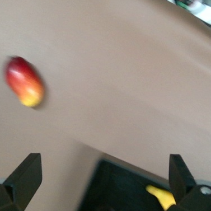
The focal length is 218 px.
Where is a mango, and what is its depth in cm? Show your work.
Position in the image: (25, 81)
Endpoints: (9, 61), (40, 102)
Span in the image = sqrt((40 - 9)^2 + (102 - 61)^2) = 51 px
Physical span: about 11.8 cm
Depth = focal length * physical span / span in the image = 218 * 11.8 / 51 = 50.4 cm
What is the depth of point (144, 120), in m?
0.540
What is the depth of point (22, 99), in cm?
49.5
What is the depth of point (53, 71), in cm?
54.3
